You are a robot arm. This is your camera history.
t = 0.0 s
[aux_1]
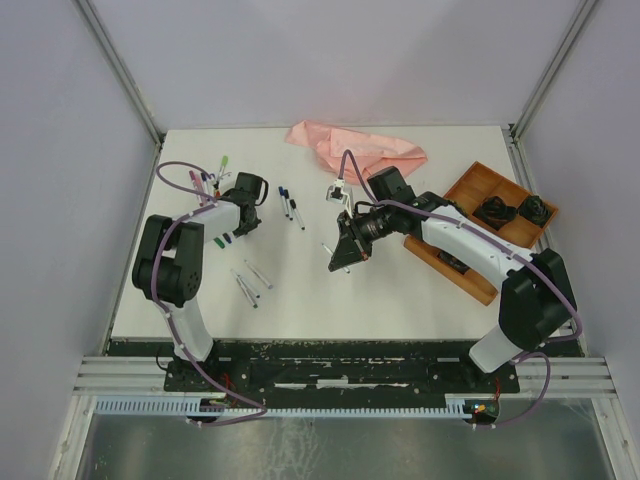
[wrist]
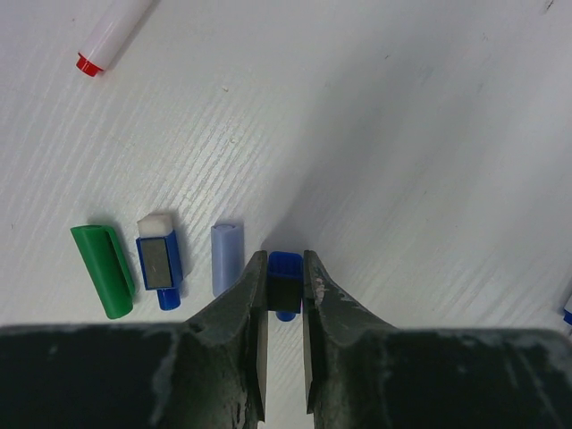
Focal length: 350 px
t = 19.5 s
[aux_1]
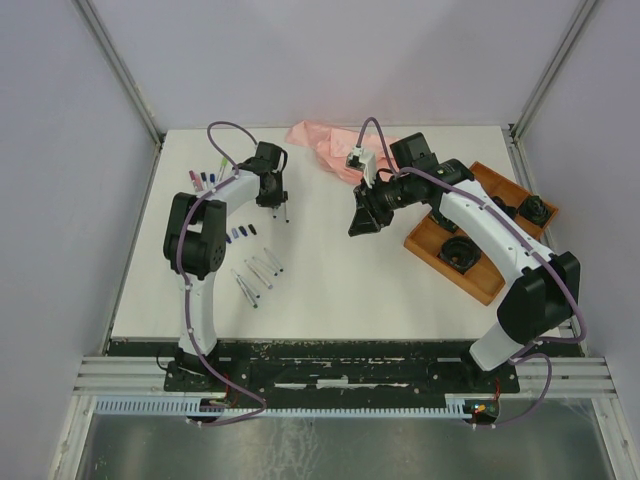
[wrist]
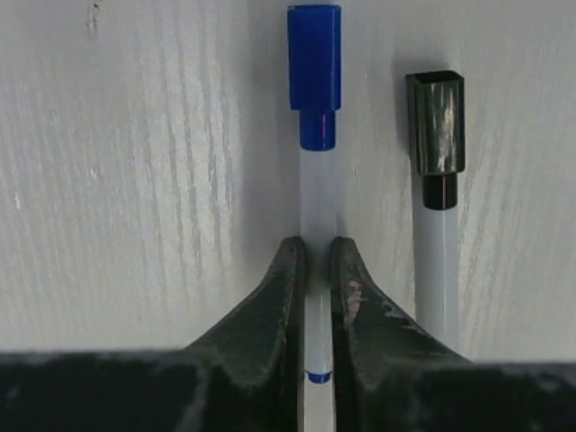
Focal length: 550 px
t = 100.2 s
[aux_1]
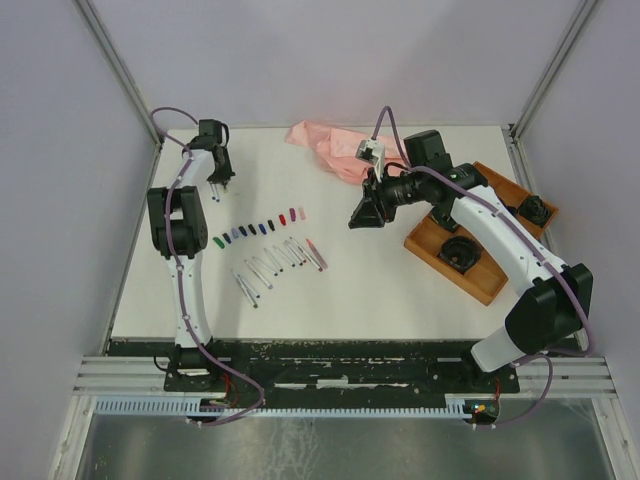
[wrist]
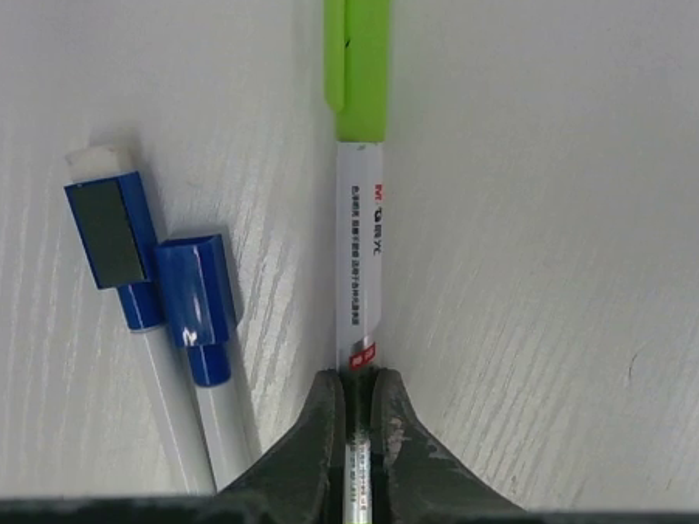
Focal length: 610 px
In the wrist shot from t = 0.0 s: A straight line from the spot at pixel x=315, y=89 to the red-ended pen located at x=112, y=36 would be 7.7 cm long.
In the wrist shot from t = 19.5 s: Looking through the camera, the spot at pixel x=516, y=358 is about 16.3 cm away.
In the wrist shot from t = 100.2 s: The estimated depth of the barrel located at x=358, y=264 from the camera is 13.2 cm.
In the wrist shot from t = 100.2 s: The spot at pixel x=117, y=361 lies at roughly 14.8 cm from the camera.
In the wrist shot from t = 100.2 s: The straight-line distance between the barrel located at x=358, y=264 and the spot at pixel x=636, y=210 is 6.4 cm.
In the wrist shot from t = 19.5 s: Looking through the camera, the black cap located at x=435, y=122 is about 12.3 cm away.
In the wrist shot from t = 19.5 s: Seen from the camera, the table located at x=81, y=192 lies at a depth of 14.5 cm.
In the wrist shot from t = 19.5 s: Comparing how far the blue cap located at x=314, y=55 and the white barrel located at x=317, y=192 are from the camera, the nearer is the blue cap.
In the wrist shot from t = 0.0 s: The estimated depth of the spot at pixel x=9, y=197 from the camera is 14.4 cm.
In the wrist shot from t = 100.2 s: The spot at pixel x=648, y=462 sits 14.9 cm from the camera.
